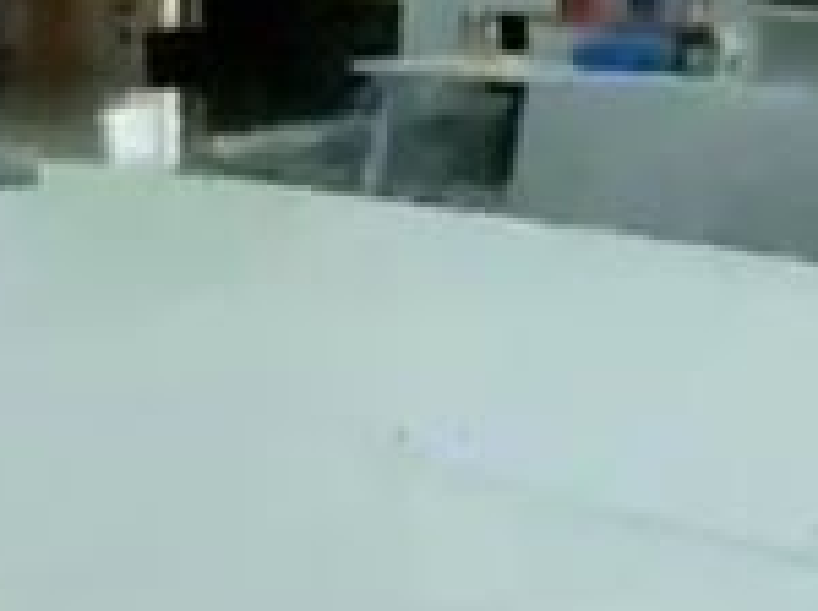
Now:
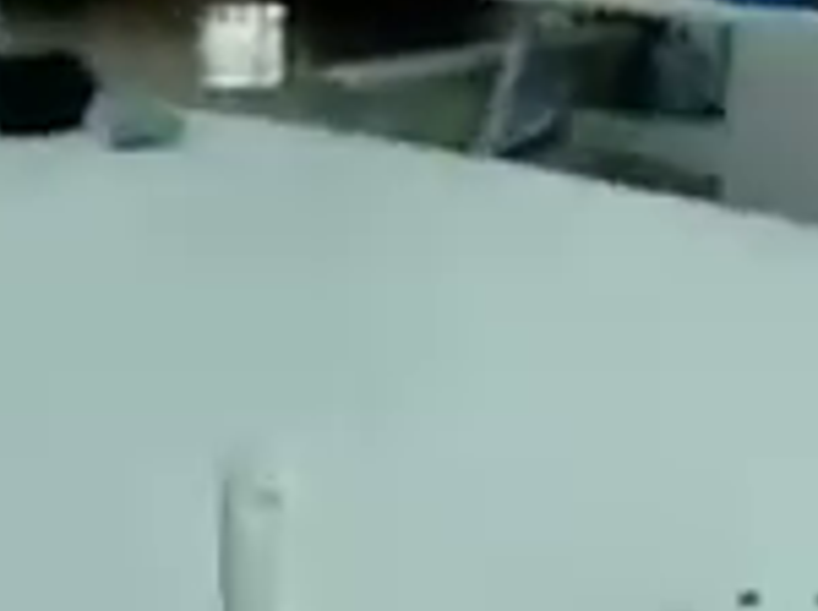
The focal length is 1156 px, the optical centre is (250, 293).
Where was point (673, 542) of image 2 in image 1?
[346, 409]
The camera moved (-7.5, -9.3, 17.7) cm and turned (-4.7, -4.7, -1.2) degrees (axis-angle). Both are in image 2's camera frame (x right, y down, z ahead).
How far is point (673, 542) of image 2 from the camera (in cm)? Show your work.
Same point in image 1: (346, 409)
Lens distortion: too large to triangulate
Depth ≈ 46.2 cm
